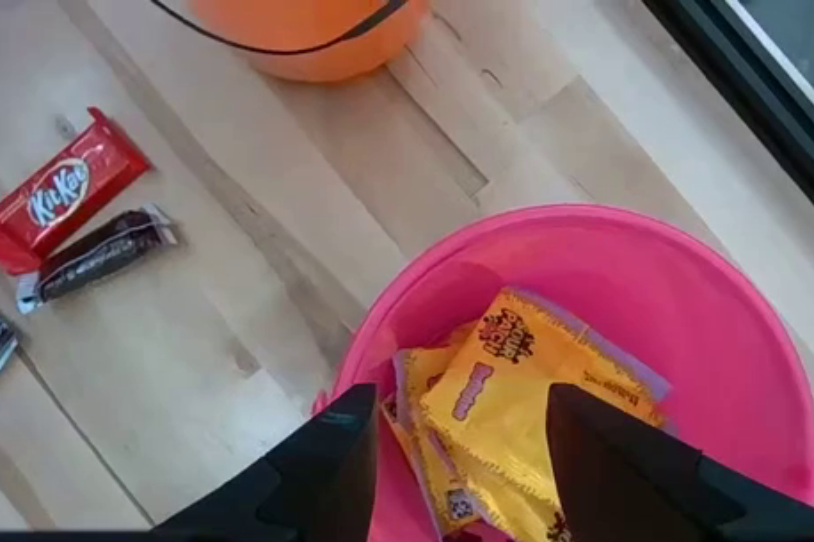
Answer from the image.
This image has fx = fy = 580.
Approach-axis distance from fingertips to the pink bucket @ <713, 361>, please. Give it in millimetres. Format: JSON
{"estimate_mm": 88}
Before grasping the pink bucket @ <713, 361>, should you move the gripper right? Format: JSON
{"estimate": true}
